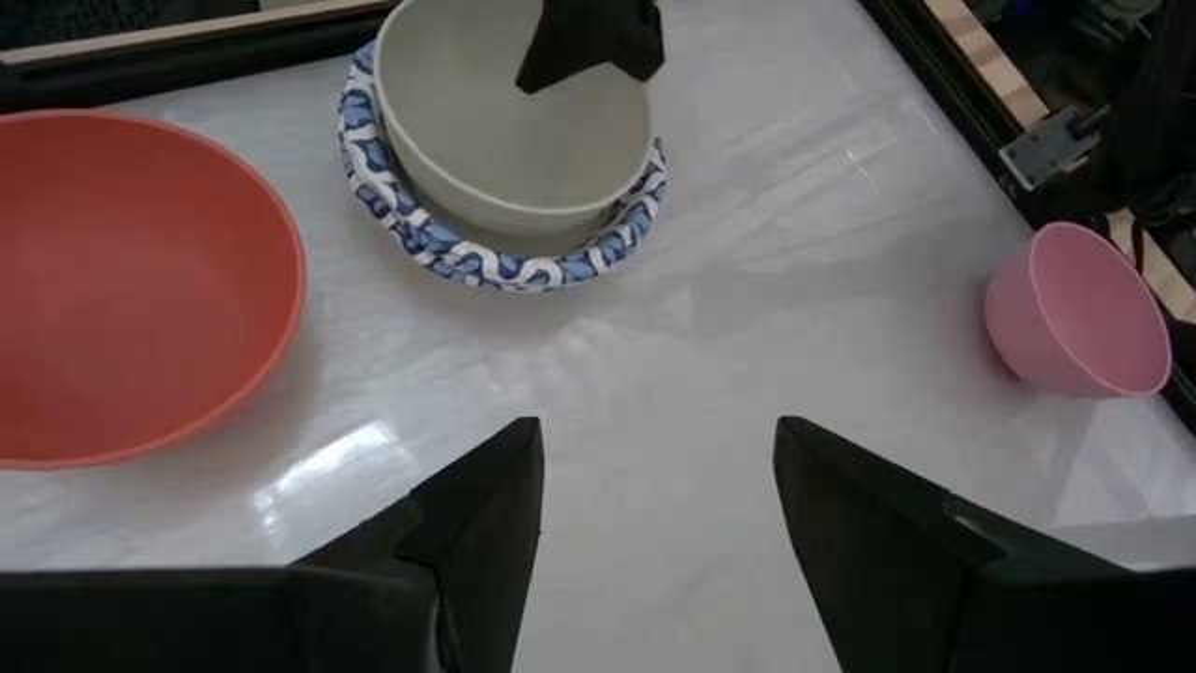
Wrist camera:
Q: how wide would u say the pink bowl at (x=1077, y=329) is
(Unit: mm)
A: 139
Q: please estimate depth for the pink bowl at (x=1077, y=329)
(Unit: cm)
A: 53.5
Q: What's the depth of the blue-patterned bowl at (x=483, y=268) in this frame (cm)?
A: 31.4
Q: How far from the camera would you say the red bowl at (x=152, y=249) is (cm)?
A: 29.0
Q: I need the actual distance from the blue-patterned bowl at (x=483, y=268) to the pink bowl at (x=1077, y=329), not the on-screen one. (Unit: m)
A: 0.534
